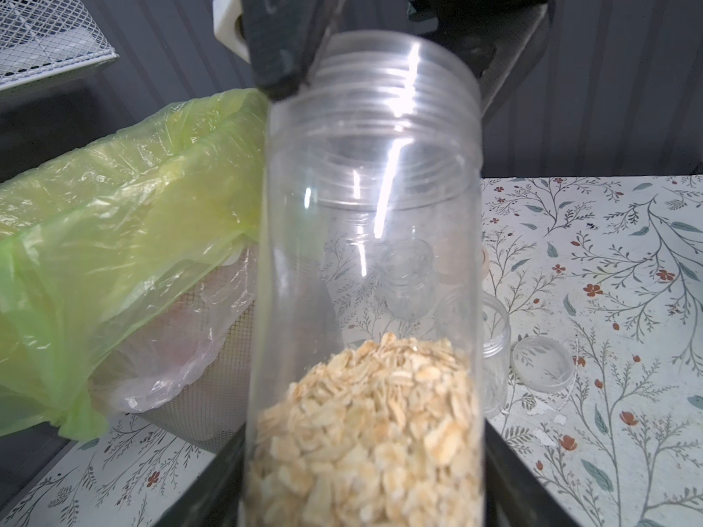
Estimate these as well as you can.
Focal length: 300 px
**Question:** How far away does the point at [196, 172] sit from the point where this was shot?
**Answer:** 168 mm

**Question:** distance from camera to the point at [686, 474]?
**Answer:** 216 mm

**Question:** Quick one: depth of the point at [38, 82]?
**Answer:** 313 mm

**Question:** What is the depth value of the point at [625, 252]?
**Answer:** 367 mm

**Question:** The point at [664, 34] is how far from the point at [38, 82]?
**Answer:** 752 mm

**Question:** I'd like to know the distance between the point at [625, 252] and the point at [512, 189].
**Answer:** 210 mm

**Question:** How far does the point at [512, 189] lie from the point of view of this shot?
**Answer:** 534 mm

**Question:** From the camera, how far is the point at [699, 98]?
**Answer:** 399 mm

